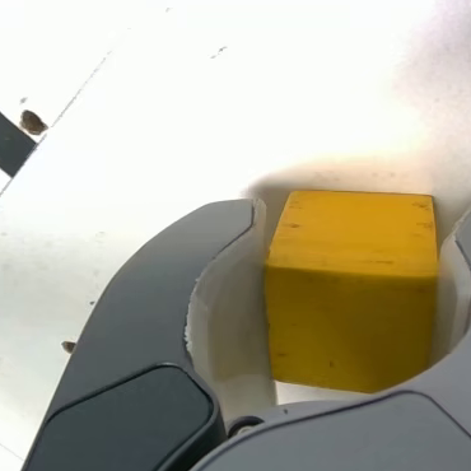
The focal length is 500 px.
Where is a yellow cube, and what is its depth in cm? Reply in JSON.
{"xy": [351, 292], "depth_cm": 11.3}
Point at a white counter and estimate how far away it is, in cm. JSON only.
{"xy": [281, 63], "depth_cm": 12.8}
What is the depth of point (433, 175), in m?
0.14
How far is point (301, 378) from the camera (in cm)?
13.0
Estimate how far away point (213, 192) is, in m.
0.15
